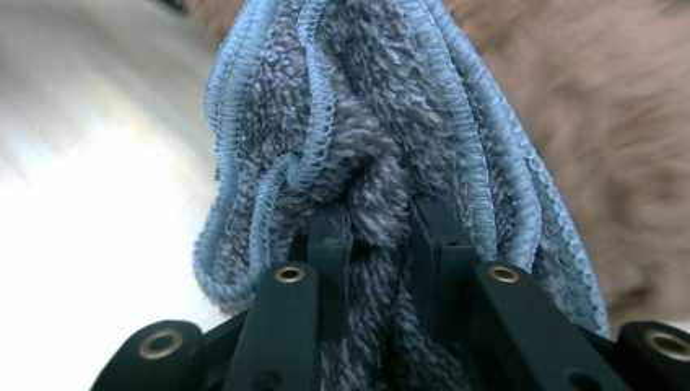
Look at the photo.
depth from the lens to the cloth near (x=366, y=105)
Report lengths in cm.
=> 9.3
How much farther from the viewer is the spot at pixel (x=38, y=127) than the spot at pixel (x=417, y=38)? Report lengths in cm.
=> 8.3
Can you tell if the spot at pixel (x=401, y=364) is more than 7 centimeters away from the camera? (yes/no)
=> Yes
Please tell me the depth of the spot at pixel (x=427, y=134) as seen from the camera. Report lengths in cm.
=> 9.2
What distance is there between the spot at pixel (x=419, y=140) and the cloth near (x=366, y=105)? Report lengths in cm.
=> 1.6
